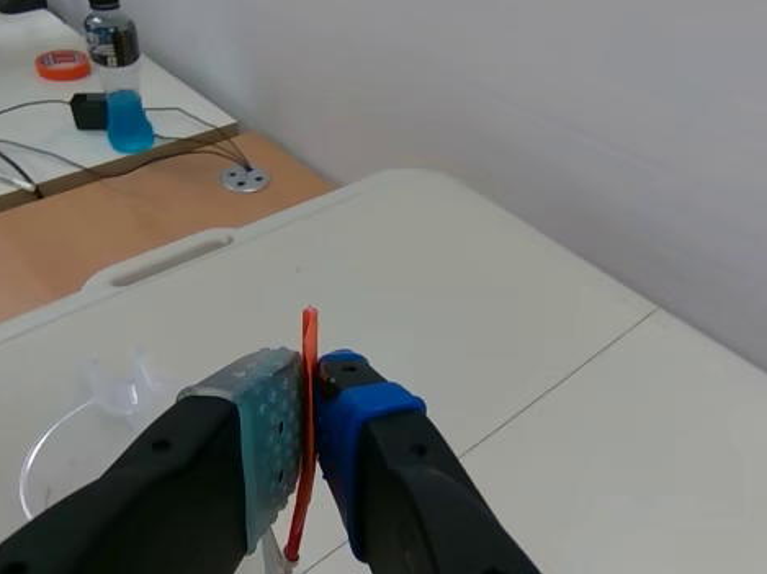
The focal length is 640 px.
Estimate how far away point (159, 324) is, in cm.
44.9
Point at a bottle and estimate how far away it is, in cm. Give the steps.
Location: (112, 38)
Edges: (96, 74), (139, 65)
Size in pixels = √((139 − 96)² + (74 − 65)²) = 44 px
Physical size ≈ 6.3 cm
Depth = focal length × physical size / size in pixels = 640 × 6.3 / 44 = 91.6 cm
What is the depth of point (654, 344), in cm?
47.6
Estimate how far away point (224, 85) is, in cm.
108.4
